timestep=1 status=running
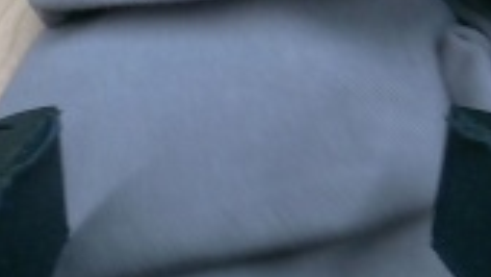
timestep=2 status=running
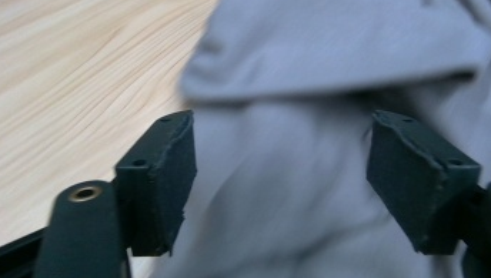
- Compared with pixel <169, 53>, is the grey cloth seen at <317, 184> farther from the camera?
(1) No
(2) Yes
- (1) No
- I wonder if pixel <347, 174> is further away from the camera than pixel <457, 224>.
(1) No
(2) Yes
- (2) Yes
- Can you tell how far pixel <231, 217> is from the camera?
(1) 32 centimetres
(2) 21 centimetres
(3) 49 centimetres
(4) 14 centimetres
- (4) 14 centimetres
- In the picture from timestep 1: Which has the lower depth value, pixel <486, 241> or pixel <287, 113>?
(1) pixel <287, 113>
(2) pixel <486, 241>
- (2) pixel <486, 241>
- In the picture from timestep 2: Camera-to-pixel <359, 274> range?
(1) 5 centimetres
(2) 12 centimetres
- (2) 12 centimetres
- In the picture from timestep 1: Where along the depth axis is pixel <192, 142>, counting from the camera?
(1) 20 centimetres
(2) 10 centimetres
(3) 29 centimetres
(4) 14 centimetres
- (4) 14 centimetres
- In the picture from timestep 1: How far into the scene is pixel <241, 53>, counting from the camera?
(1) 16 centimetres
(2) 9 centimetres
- (1) 16 centimetres
